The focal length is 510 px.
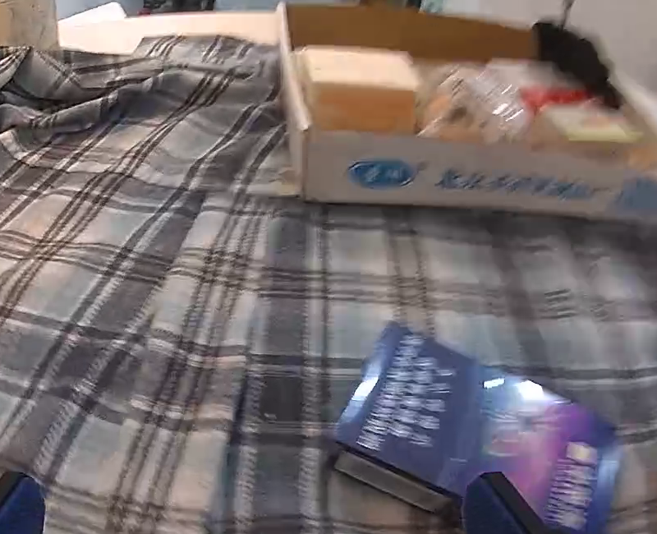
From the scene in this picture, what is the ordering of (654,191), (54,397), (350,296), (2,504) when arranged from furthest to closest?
(654,191) → (350,296) → (54,397) → (2,504)

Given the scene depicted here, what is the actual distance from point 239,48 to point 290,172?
6.70 inches

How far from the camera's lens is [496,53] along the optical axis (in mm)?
365

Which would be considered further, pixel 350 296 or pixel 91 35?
pixel 91 35

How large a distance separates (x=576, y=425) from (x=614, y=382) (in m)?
0.059

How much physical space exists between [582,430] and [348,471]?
0.274 feet

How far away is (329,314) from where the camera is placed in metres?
0.198

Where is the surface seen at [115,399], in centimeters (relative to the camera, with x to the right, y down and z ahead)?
(-7.1, 4.4, 15.4)

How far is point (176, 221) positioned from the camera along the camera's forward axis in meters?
0.219

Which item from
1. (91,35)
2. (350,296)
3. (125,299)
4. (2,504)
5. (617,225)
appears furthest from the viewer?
(91,35)

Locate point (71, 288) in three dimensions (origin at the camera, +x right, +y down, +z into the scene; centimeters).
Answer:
(-10.3, 0.7, 18.5)

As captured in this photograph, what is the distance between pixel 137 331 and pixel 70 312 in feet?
0.102

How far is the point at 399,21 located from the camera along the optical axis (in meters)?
0.347

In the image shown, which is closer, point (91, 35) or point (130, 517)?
point (130, 517)

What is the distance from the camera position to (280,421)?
0.163 metres

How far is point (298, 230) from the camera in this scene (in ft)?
0.743

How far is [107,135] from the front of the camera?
0.852 ft

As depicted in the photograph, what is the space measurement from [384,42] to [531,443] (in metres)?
0.309

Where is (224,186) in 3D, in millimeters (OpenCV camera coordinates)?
(-50, -40, 240)

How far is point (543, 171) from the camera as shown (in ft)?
0.760

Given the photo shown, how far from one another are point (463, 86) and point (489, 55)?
0.165 m

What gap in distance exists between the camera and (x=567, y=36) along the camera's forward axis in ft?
0.959

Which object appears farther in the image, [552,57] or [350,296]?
[552,57]
